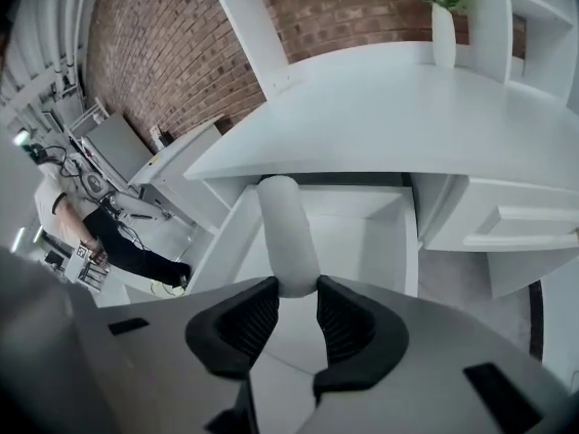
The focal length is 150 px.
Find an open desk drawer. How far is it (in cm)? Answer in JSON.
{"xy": [370, 248], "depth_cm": 25.0}
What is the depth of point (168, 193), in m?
0.69
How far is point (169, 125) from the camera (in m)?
1.09
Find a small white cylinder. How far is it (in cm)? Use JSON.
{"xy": [284, 232], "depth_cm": 10.7}
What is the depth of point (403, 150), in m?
0.13
